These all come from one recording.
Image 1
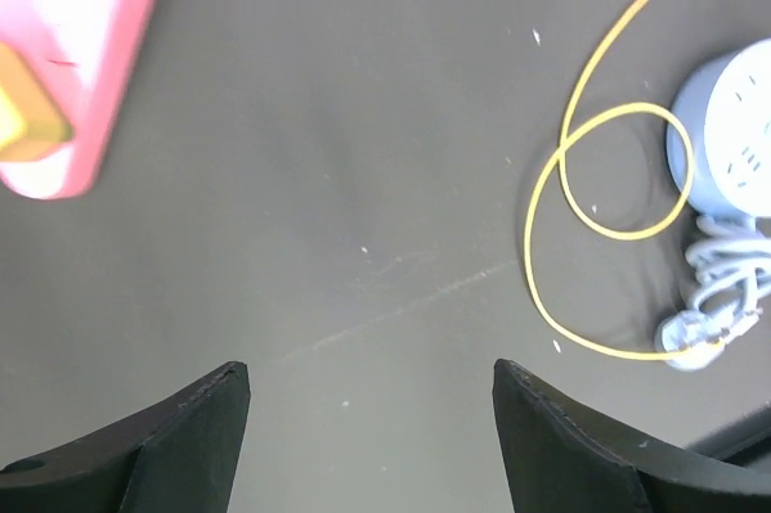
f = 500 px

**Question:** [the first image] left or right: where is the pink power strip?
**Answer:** Left

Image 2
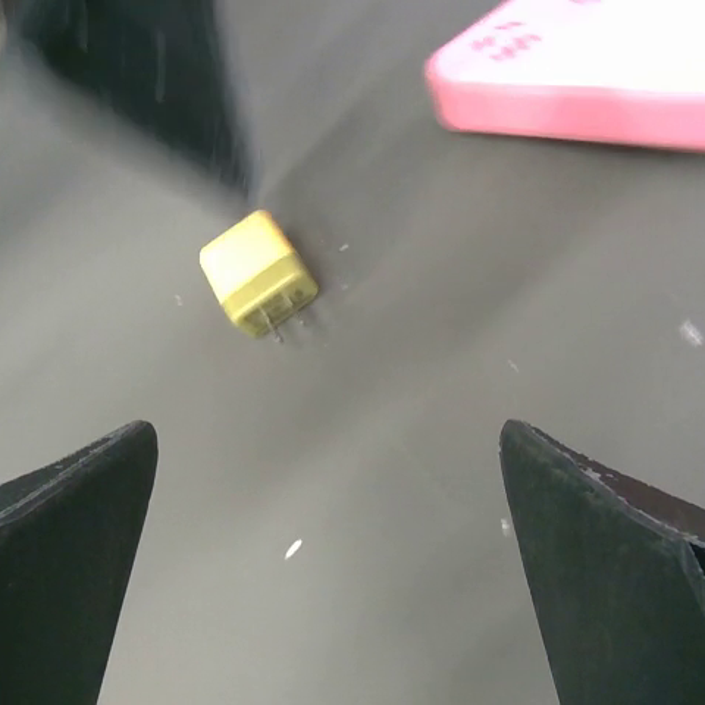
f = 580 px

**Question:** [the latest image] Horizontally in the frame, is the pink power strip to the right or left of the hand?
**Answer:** Right

